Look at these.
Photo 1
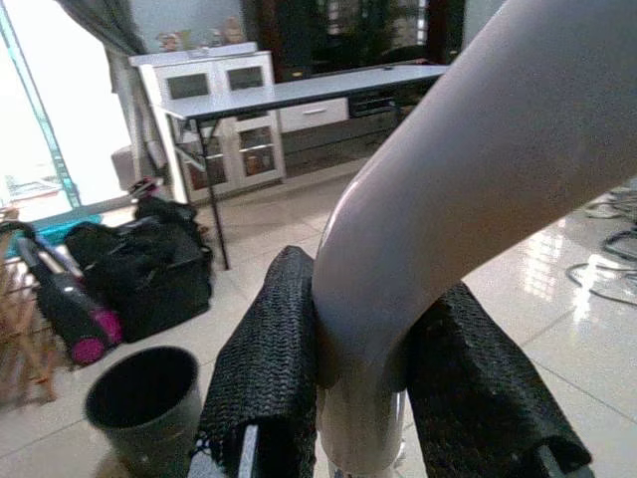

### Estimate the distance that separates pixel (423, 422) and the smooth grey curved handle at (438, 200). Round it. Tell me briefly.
roughly 4 centimetres

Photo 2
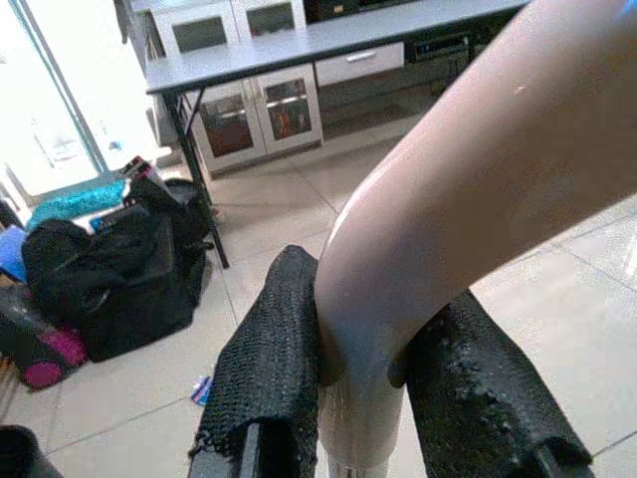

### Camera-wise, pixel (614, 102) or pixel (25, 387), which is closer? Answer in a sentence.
Pixel (614, 102) is nearer.

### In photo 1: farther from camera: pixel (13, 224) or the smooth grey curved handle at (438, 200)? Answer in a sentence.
Pixel (13, 224) is further away.

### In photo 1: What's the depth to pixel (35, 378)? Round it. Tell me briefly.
111 centimetres from the camera.

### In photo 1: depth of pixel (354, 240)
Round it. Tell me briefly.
About 6 centimetres from the camera.

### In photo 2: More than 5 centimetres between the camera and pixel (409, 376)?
yes

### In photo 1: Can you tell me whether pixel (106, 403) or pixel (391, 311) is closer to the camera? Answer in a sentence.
I'd say pixel (391, 311).

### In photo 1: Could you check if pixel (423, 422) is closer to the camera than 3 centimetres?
no

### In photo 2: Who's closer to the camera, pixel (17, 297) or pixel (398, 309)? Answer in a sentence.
It looks like pixel (398, 309) is nearer.

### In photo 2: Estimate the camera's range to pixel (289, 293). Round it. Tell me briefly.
Roughly 7 centimetres from the viewpoint.

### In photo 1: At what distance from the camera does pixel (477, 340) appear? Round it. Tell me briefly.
Depth: 6 centimetres.

